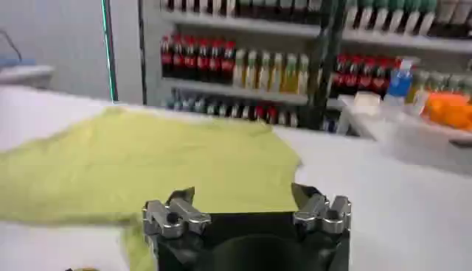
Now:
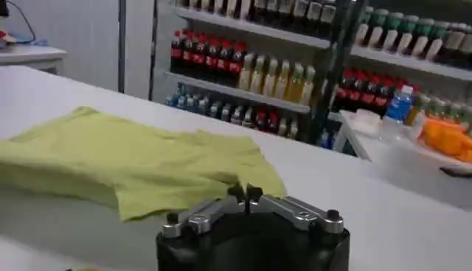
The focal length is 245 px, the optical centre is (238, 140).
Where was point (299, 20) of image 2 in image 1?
[286, 11]
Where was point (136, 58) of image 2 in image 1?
[127, 69]
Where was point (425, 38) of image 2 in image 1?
[416, 13]
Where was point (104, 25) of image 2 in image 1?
[91, 39]
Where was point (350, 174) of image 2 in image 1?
[359, 156]
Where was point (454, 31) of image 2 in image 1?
[445, 3]
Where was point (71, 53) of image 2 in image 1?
[59, 70]
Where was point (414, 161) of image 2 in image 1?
[421, 137]
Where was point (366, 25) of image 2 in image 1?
[355, 7]
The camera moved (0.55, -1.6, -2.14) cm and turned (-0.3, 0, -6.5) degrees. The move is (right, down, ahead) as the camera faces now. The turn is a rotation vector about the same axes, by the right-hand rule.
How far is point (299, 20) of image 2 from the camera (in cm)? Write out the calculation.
In image 1: (286, 11)
Lens distortion: small
Without the rotation = (286, 11) rotated by (0.3, 0, 6.5) degrees = (301, 16)
Disparity in y = 16 - 20 = -4 px, too small to triangulate
Estimated depth ~ 127.8 cm
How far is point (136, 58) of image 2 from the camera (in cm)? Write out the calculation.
In image 1: (127, 69)
Lens distortion: small
Without the rotation = (127, 69) rotated by (0.3, 0, 6.5) degrees = (136, 55)
Disparity in y = 55 - 58 = -3 px, too small to triangulate
Estimated depth ~ 203.6 cm
